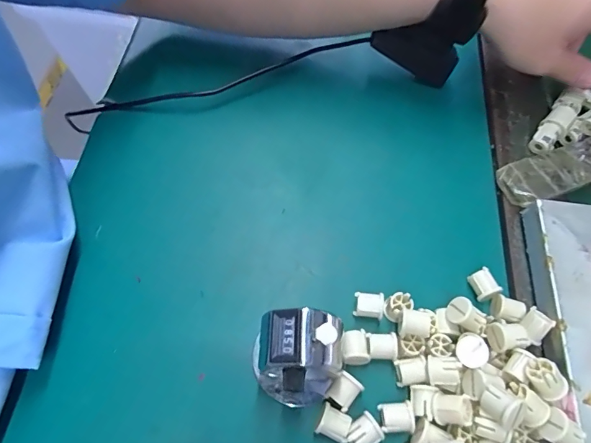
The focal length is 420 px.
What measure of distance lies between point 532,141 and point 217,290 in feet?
0.846

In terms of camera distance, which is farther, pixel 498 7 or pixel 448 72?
pixel 448 72

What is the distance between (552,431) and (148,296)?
234 mm

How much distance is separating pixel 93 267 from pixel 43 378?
0.069m

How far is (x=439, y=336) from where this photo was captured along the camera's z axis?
0.802ft

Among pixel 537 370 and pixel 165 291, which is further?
pixel 165 291

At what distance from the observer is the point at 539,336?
242 millimetres

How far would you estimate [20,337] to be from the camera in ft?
0.714

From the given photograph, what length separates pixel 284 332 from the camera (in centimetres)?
21.1

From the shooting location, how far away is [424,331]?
0.234m

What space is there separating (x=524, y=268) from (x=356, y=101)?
0.186 meters

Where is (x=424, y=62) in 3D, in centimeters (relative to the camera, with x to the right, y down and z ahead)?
(10.4, -12.7, 33.5)

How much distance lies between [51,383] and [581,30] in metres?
0.415

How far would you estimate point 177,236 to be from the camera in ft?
0.921

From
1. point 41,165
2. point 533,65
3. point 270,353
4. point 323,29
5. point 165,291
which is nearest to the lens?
point 270,353

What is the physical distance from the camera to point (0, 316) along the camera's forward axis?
216 mm

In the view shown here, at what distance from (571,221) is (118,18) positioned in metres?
0.937

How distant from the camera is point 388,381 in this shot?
0.796 feet

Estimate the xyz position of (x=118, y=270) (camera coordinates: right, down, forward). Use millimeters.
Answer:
(-114, 31, 270)

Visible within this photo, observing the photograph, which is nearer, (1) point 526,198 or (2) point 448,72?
(1) point 526,198

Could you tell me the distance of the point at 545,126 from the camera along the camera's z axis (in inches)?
12.45

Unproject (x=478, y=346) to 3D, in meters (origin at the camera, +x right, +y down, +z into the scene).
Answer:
(0.098, 0.067, 0.225)

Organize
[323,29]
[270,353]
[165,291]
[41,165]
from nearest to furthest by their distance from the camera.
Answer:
1. [270,353]
2. [41,165]
3. [165,291]
4. [323,29]
